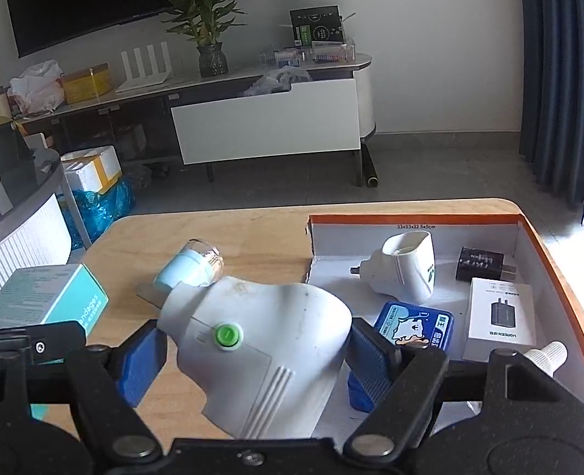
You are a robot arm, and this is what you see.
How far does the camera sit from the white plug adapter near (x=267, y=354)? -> 10.9cm
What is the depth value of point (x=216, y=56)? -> 135.2cm
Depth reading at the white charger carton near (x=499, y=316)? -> 28.5cm
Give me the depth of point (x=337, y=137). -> 124.2cm
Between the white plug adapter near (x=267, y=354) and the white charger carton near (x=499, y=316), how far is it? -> 24.5cm
